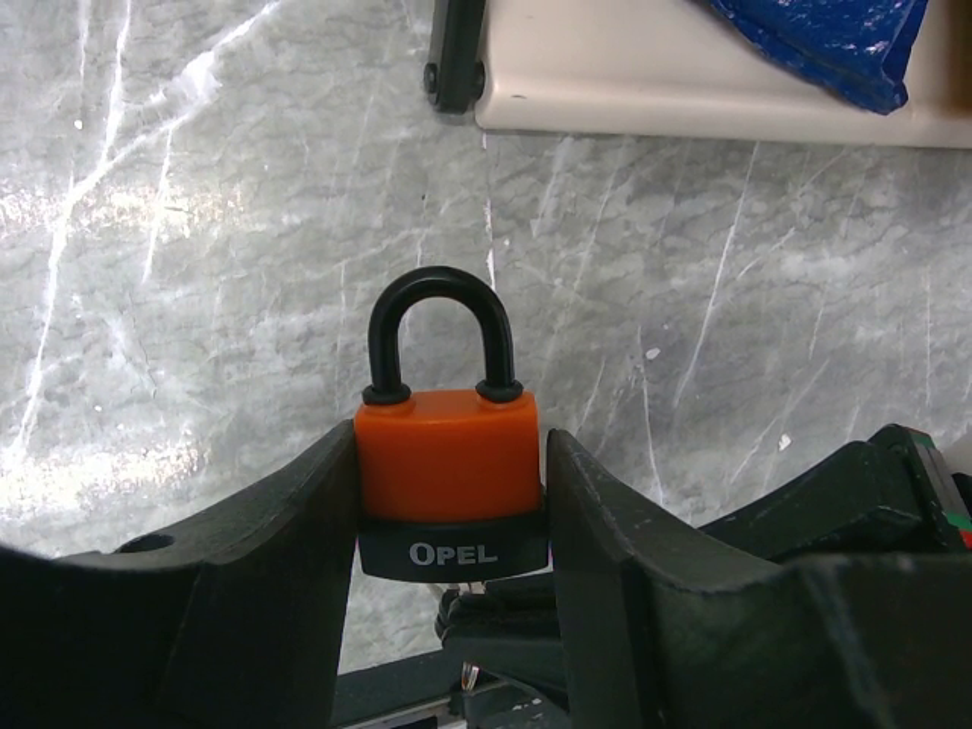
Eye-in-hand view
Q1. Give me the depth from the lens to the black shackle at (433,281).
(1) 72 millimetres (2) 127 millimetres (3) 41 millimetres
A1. (2)

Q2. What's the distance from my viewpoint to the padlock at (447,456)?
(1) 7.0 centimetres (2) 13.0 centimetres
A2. (2)

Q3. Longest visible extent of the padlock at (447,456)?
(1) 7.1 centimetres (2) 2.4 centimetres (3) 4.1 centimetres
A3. (1)

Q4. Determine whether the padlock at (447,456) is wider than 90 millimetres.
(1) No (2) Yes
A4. (1)

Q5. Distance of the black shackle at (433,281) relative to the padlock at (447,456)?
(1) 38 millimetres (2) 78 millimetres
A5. (1)

